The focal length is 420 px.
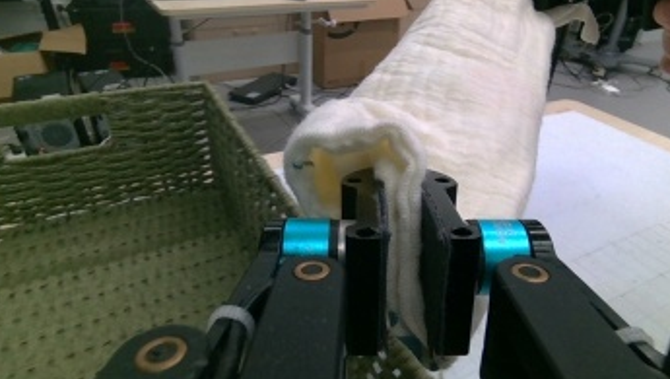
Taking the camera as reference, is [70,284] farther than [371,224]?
Yes

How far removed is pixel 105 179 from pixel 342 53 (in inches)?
87.22

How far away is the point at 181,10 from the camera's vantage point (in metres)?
1.320

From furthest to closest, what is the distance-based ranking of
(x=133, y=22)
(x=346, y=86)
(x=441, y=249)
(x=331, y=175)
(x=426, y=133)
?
(x=346, y=86), (x=133, y=22), (x=426, y=133), (x=331, y=175), (x=441, y=249)

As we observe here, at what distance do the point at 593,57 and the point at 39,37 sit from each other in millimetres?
3680

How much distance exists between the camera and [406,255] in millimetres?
96

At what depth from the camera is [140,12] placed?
7.233 ft

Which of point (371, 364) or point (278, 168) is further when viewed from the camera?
point (278, 168)

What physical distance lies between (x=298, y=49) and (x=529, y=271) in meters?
2.058

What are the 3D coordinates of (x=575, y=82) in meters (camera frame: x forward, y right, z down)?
(2.871, 1.697, -0.752)

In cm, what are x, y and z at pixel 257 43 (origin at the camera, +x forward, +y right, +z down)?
(191.4, -34.9, -65.9)

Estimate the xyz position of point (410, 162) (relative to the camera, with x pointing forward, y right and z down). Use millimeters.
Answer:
(110, 20, -7)

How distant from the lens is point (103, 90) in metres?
1.538

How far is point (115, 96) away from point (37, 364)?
0.706 ft

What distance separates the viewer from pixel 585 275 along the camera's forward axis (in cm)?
36.7

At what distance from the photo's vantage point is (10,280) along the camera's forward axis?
0.340 metres

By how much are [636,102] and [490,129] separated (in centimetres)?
311.3

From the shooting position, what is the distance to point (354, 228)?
84mm

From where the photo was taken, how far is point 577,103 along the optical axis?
2.477ft

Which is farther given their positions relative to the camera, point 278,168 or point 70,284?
point 278,168

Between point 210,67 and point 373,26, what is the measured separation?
3.481ft

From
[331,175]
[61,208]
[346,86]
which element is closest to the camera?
[331,175]

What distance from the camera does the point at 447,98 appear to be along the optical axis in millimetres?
170
